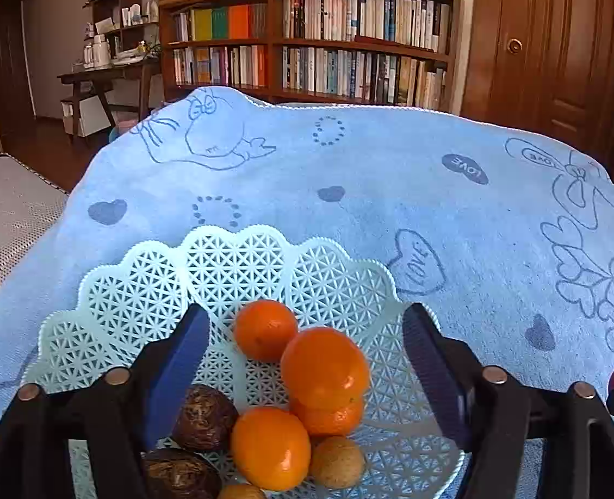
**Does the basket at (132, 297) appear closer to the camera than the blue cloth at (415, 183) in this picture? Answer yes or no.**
Yes.

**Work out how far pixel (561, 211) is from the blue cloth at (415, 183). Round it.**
Around 0.21 meters, point to point.

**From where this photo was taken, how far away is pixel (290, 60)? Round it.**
Looks like 1.40 meters.

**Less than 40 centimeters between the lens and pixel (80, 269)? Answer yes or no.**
Yes.

